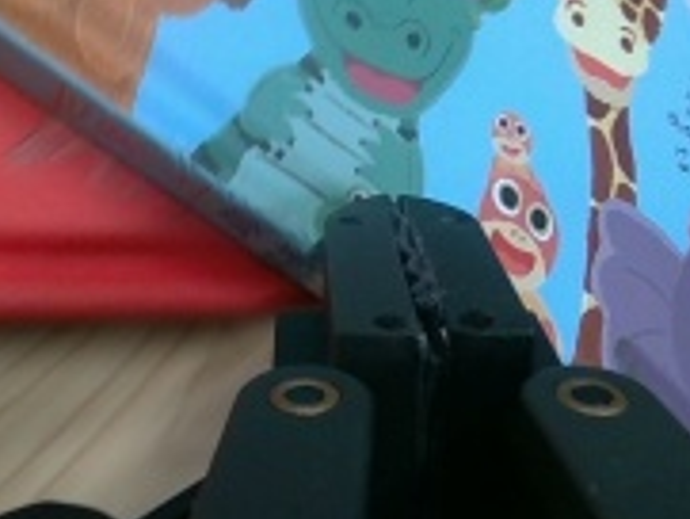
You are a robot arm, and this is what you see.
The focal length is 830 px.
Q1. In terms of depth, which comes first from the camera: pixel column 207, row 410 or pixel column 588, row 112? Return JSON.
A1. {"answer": "pixel column 207, row 410"}

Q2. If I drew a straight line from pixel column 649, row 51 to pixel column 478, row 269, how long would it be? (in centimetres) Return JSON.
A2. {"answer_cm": 10.0}

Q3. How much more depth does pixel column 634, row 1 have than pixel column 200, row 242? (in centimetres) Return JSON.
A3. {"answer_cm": 6.8}

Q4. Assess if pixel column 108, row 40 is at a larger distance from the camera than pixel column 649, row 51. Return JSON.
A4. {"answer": false}

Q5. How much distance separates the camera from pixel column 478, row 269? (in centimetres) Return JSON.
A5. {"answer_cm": 8.8}

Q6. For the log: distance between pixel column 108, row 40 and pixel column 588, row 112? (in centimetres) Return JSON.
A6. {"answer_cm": 9.0}

